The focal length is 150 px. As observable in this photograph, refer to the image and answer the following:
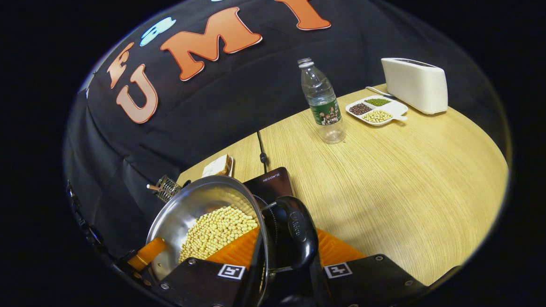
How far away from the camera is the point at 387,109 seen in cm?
31.9

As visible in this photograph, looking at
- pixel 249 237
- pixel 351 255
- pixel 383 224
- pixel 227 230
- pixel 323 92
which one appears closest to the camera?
pixel 351 255

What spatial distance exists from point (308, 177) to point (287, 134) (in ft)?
0.746

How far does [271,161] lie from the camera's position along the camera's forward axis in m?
0.401

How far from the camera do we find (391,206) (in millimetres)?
161

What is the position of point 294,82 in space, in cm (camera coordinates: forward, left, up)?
(56.0, -8.5, 34.1)

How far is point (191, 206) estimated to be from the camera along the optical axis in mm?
244

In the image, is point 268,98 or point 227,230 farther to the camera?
point 268,98

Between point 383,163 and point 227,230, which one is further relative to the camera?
point 383,163

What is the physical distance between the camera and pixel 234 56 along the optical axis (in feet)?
1.506

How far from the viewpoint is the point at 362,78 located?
21.38 inches

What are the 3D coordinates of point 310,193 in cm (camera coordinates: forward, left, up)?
(26.2, -6.9, -8.4)

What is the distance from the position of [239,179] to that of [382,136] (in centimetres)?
38.6

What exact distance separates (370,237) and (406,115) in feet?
1.227

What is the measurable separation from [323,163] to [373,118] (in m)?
0.192

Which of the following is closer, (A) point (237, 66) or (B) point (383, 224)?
(B) point (383, 224)

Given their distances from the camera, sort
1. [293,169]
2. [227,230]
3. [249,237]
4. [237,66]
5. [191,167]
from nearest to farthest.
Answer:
[249,237]
[227,230]
[293,169]
[237,66]
[191,167]

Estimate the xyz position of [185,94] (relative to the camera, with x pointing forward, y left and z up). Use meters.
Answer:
(0.498, 0.364, 0.280)

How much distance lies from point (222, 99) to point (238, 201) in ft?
1.646

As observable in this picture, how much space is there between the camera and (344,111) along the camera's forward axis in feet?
1.436

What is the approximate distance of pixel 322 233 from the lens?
0.106 m

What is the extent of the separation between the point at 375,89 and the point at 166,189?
3.099 ft

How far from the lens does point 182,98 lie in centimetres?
50.4
